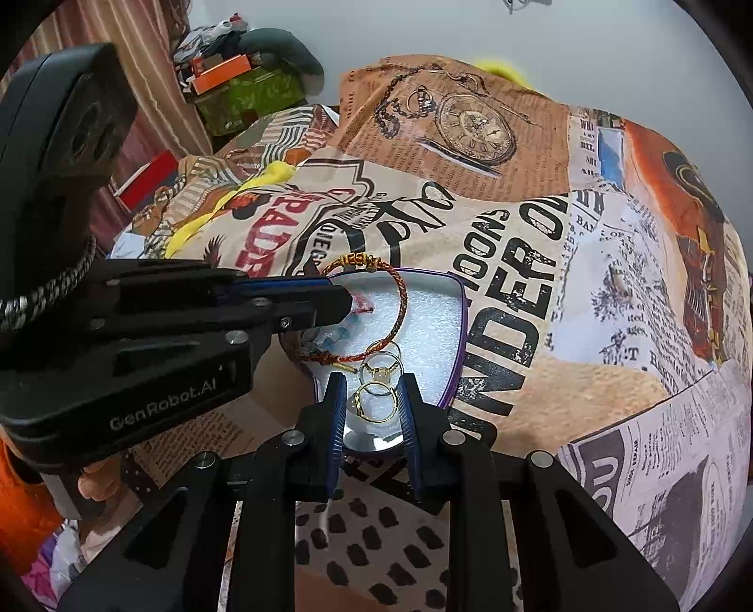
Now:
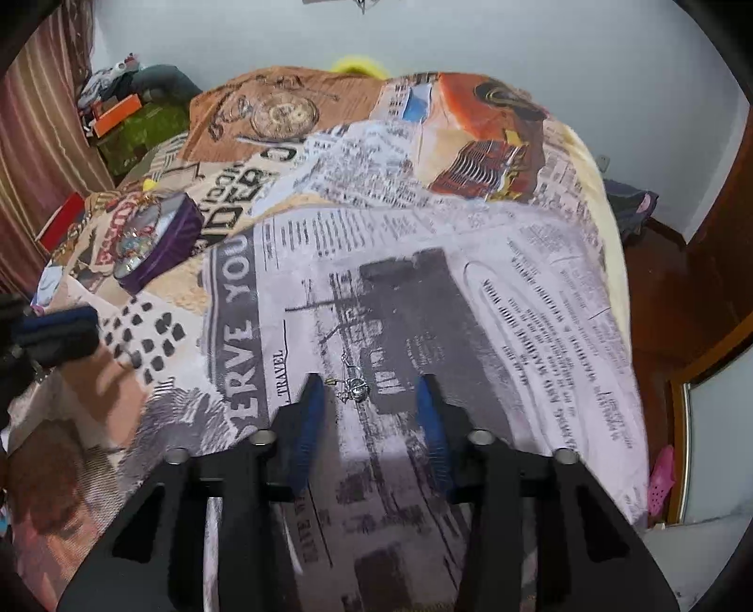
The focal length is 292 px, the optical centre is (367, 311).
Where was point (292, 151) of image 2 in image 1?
[557, 223]
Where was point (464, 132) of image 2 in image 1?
[664, 216]
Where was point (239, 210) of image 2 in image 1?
[531, 330]
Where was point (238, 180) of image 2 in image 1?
[502, 255]
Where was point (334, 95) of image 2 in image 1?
[523, 115]
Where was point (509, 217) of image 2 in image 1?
[734, 403]
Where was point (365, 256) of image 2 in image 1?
[678, 473]
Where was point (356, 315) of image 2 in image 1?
[656, 532]
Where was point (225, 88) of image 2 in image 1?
[394, 69]
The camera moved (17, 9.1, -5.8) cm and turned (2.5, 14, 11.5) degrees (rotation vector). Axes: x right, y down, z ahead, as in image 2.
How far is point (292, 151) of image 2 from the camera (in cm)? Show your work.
Same point in image 1: (557, 223)
Lens distortion: too large to triangulate
Estimated depth ~ 28.3 cm
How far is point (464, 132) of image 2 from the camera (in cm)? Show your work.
Same point in image 1: (664, 216)
Lens distortion: too large to triangulate
Estimated depth ~ 38.9 cm
